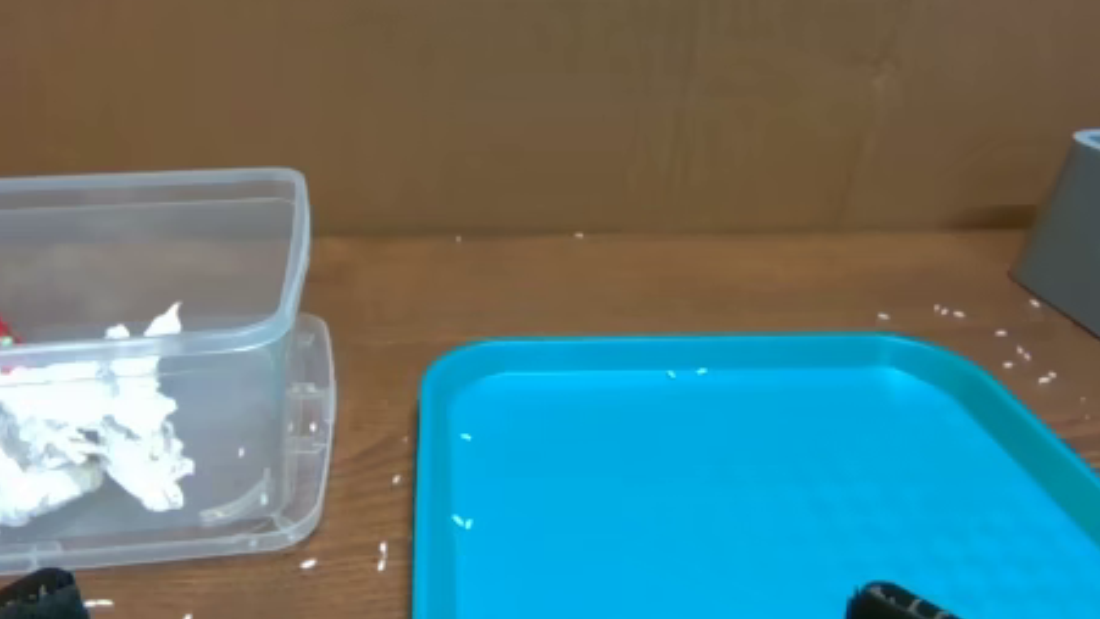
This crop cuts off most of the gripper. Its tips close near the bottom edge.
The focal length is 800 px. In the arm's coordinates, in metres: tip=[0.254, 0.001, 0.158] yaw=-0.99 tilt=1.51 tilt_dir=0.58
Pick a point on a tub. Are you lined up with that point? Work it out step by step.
Tub: pixel (235, 259)
Going straight down, the gripper lands: below the image
Offset right in the image ≈ -0.131 m
Offset up in the image ≈ 0.348 m
Image right, in the arm's axes = (cos(yaw), sin(yaw)) = (cos(-0.99), sin(-0.99)) = (0.549, -0.836)
Image up, in the arm's axes = (-sin(yaw), cos(yaw)) = (0.836, 0.549)
Move = offset right × image right + offset up × image up = -0.131 × (0.549, -0.836) + 0.348 × (0.836, 0.549) = (0.219, 0.301) m
New position = tip + move = (0.254, 0.001) + (0.219, 0.301) = (0.473, 0.302) m
Length of the move = √(0.219² + 0.301²) = 0.372 m
Lined up (within 0.02 m)? 0.372 ≥ 0.02, so no
